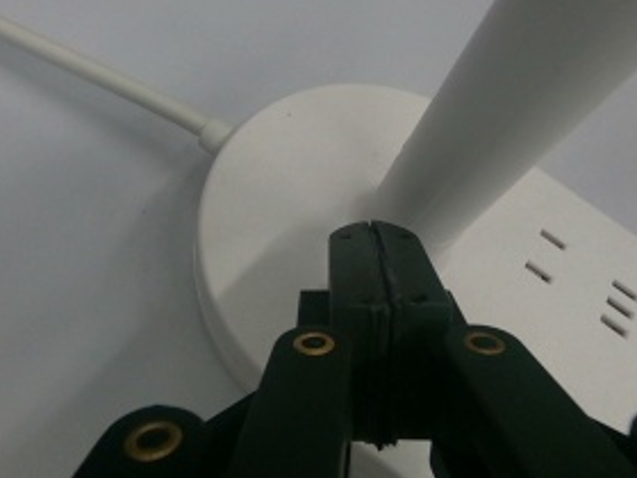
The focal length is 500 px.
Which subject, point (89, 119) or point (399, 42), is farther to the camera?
point (399, 42)

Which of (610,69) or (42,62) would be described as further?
(42,62)

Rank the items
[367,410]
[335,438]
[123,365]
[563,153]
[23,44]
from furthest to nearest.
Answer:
[563,153]
[23,44]
[123,365]
[367,410]
[335,438]

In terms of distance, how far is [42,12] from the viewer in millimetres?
170

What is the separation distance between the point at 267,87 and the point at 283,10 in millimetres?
43

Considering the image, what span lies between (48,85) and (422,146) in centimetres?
13.2

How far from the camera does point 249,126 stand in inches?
5.14

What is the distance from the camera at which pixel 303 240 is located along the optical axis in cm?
11.9

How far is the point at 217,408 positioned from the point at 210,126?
0.252 ft

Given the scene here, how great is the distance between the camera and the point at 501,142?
0.079 meters

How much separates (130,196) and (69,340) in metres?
0.044

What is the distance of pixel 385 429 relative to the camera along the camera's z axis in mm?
77

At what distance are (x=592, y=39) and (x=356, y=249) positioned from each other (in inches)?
1.89

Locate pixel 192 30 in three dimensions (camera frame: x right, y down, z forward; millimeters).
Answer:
(-47, -77, 182)

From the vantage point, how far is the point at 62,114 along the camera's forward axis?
15.3 cm

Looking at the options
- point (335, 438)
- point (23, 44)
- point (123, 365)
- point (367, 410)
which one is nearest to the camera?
point (335, 438)

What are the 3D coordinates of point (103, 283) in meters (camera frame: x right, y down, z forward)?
(-0.058, 0.012, 0.134)

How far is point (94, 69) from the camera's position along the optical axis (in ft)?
0.484

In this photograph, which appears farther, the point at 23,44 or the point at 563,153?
the point at 563,153

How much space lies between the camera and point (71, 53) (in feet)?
0.491

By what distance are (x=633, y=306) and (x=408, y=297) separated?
3.72 inches

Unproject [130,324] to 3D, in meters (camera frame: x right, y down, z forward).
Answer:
(-0.049, 0.022, 0.131)

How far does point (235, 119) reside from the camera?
16.9 centimetres
